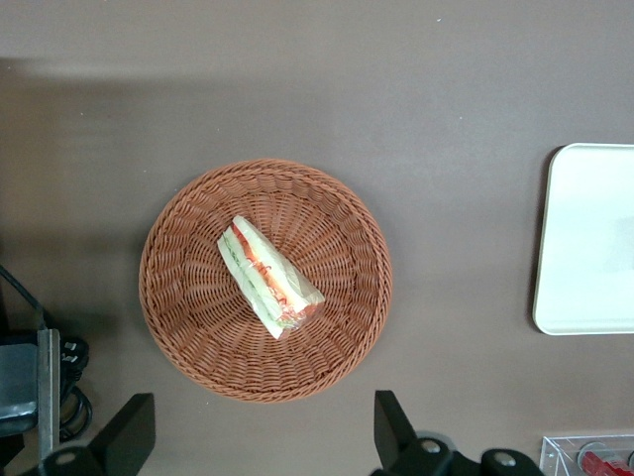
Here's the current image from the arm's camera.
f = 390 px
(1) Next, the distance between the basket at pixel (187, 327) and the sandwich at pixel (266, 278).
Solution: About 15.3 centimetres
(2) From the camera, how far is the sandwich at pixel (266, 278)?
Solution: About 40.2 centimetres
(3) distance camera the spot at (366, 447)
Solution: About 55.9 centimetres
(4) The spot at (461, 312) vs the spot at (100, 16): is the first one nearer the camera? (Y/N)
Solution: N
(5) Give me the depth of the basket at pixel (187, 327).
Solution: About 48.1 centimetres
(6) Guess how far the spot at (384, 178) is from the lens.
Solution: About 49.4 centimetres
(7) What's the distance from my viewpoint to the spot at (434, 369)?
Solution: About 54.6 centimetres
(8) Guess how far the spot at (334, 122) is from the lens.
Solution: About 47.6 centimetres
